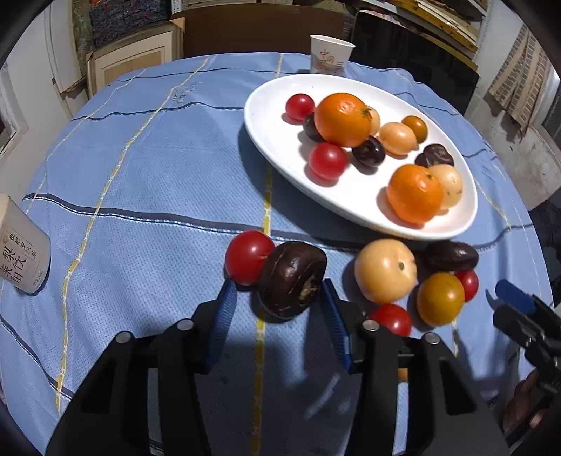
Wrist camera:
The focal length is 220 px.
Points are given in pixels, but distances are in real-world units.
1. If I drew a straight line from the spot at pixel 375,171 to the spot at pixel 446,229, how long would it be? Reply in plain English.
Taking depth into account, the spot at pixel 375,171 and the spot at pixel 446,229 are 3.3 inches apart.
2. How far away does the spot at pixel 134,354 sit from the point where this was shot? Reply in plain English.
The spot at pixel 134,354 lies at roughly 2.3 inches from the camera.
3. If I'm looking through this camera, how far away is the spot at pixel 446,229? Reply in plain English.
The spot at pixel 446,229 sits 5.0 inches from the camera.
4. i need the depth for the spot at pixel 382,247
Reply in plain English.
Along the camera's viewing axis, the spot at pixel 382,247 is 4.4 inches out.
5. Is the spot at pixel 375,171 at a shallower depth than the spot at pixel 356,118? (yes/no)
no
